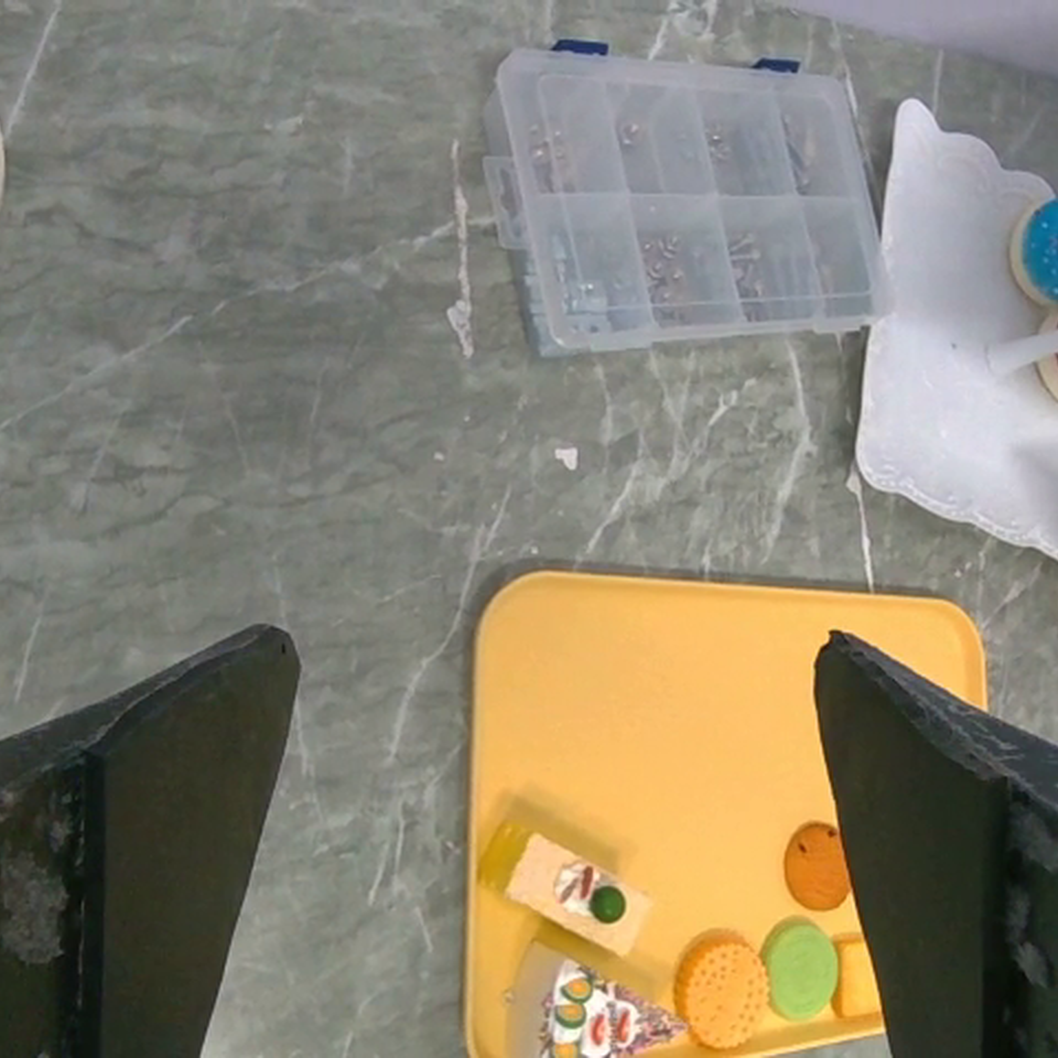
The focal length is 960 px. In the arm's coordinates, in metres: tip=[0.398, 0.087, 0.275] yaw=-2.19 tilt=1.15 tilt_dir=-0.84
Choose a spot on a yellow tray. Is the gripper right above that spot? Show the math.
Yellow tray: at (646, 721)
Going straight down, the gripper lands at: (284, 698)
Error right in the picture ≈ 0.167 m
Error up in the picture ≈ -0.006 m
Picture right, in the arm's axes = (cos(yaw), sin(yaw)) = (cos(-2.19), sin(-2.19)) = (-0.580, -0.814)
Picture up, in the arm's axes = (-sin(yaw), cos(yaw)) = (0.814, -0.580)
Move = error right × picture right + error up × picture up = 0.167 × (-0.580, -0.814) + (-0.006) × (0.814, -0.580) = (-0.102, -0.132) m
Goal = tip + move = (0.398, 0.087) + (-0.102, -0.132) = (0.296, -0.045) m
Length of the move = √((-0.102)² + (-0.132)²) = 0.167 m
Lined up (within 0.02 m)? 0.167 ≥ 0.02, so no
